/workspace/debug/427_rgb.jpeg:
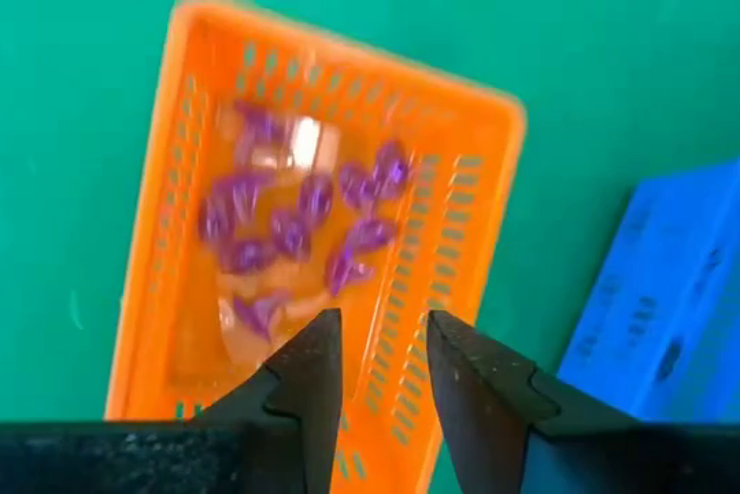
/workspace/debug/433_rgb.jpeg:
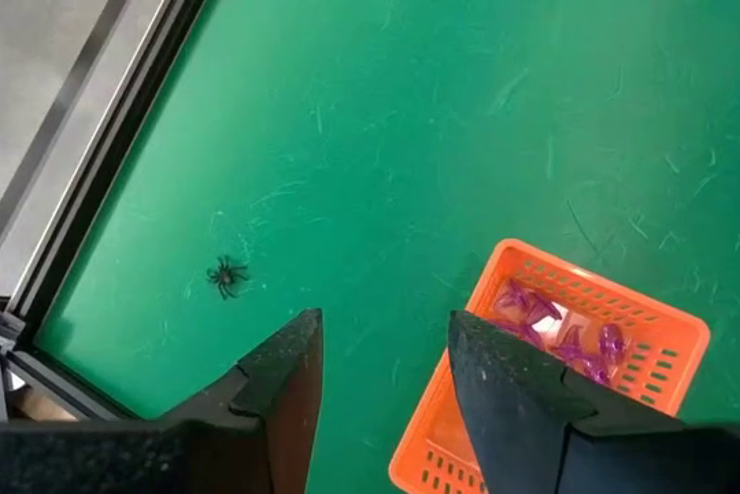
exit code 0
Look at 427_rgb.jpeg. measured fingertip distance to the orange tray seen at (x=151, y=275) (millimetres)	71
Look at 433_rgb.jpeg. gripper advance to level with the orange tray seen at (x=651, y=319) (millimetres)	119
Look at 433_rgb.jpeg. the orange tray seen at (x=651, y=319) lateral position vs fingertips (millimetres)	157 to the right
